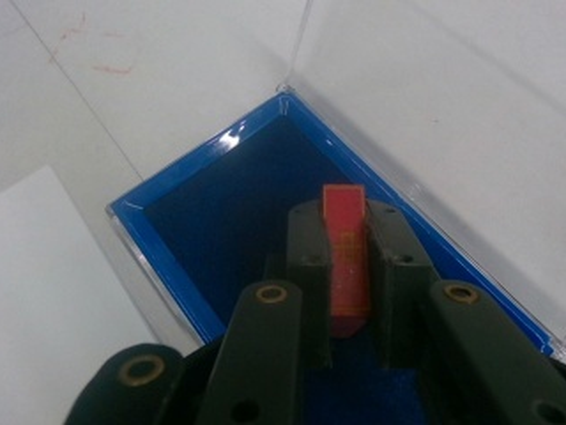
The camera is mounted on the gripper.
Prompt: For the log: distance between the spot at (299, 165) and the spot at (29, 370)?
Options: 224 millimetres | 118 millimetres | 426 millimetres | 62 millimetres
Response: 118 millimetres

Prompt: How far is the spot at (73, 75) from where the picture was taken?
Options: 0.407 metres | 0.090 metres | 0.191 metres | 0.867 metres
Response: 0.191 metres

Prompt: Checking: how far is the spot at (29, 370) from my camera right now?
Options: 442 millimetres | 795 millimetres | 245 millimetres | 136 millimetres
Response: 136 millimetres

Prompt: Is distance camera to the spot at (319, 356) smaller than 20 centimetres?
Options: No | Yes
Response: Yes

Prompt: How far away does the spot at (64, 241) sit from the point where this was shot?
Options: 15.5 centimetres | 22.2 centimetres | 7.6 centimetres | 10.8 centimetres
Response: 15.5 centimetres

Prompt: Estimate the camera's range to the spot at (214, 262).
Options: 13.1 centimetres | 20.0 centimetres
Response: 13.1 centimetres

